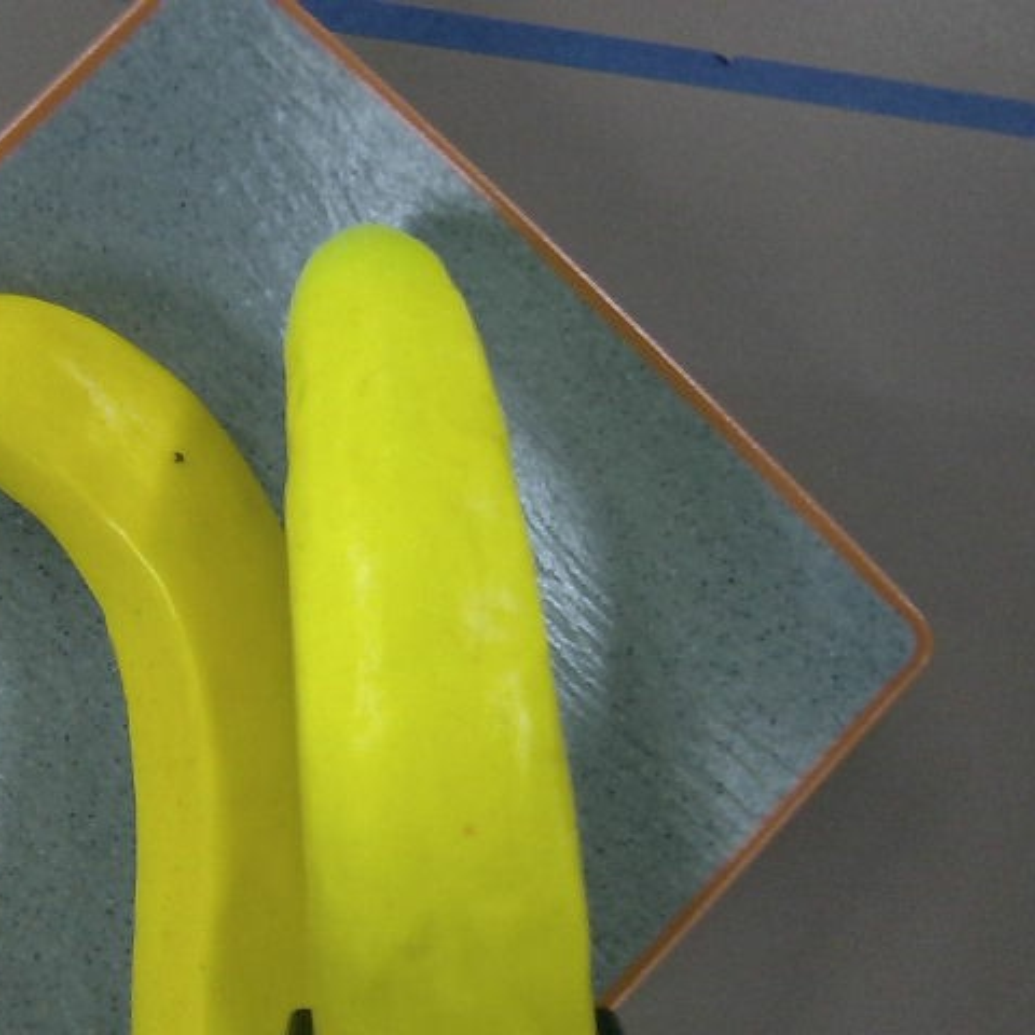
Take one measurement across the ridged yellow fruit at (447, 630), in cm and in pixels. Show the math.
True size ≈ 3.4 cm
Opposite edges: (296, 639), (541, 626)
Apparent size = √((541 − 296)² + (639 − 626)²) = 245 px
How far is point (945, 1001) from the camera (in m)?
0.270
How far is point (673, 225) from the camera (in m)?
0.271
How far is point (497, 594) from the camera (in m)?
0.134
